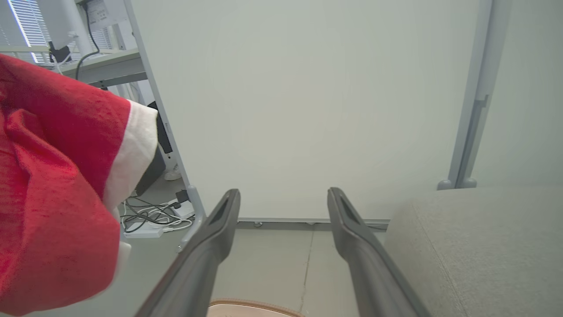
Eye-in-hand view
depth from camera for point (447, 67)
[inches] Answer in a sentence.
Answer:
Relative to the camera, point (447, 67) sits at a depth of 22.5 in.
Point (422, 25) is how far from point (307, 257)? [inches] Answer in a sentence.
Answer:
The direct distance between point (307, 257) and point (422, 25) works out to 30.9 in.
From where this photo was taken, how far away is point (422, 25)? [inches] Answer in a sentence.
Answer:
The distance between the lens and point (422, 25) is 21.2 in.
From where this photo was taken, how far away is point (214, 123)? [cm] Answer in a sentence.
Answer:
The distance between the lens and point (214, 123) is 76.7 cm.
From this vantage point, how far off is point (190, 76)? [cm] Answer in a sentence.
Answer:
The distance from the camera to point (190, 76) is 70.6 cm.
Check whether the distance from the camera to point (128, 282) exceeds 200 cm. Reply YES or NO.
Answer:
NO
